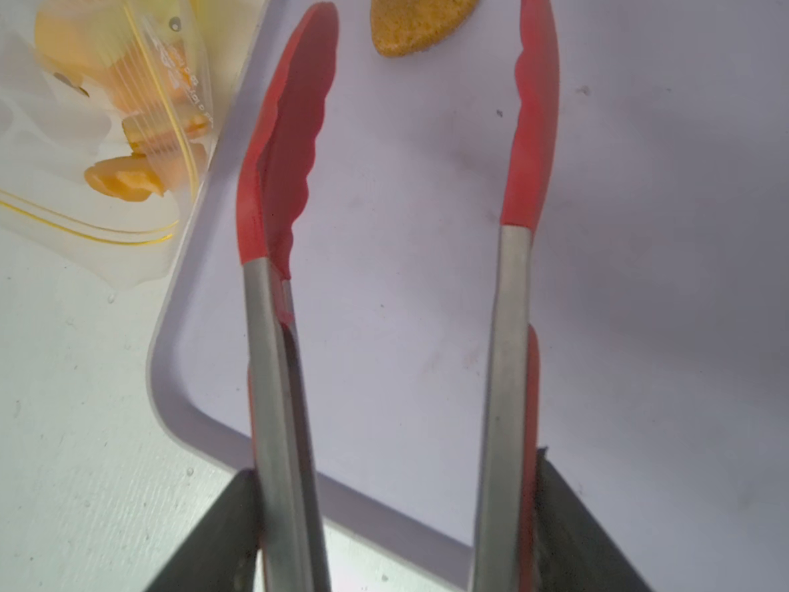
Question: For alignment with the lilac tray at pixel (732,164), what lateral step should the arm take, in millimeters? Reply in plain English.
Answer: The lateral offset of the lilac tray at pixel (732,164) from the gripper fingertips is 145 millimeters to the right.

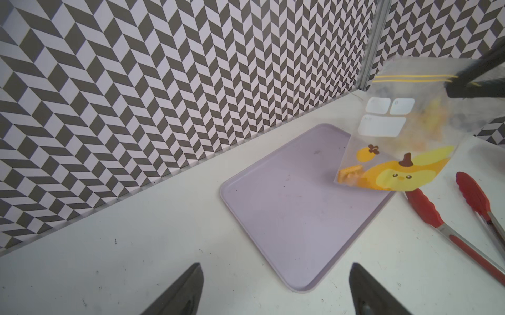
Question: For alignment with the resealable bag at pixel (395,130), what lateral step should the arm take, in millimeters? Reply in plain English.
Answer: The lateral offset of the resealable bag at pixel (395,130) from the gripper fingertips is 200 millimeters to the right.

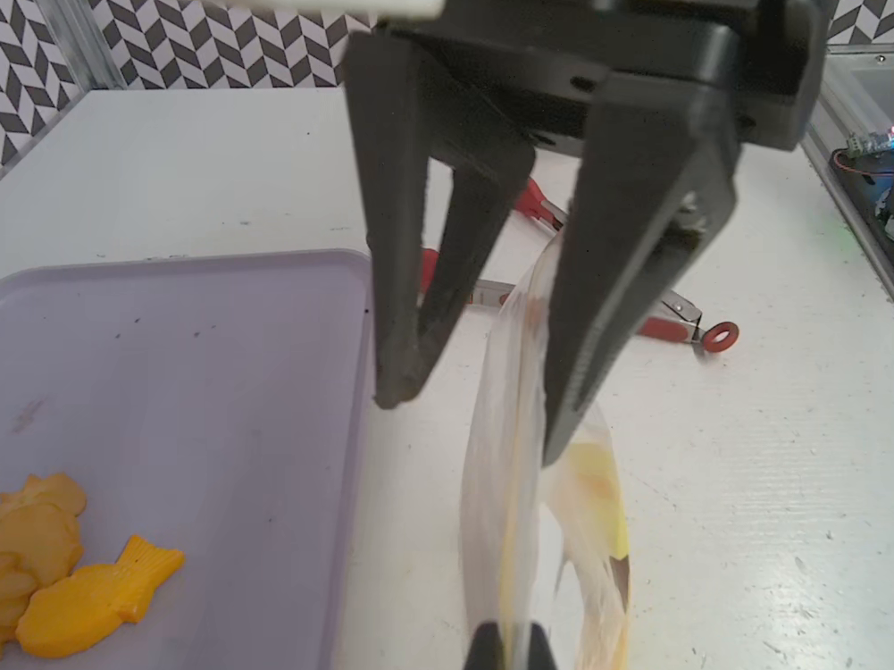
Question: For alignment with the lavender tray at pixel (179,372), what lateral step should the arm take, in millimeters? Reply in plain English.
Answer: The lateral offset of the lavender tray at pixel (179,372) from the gripper fingertips is 174 millimeters to the left.

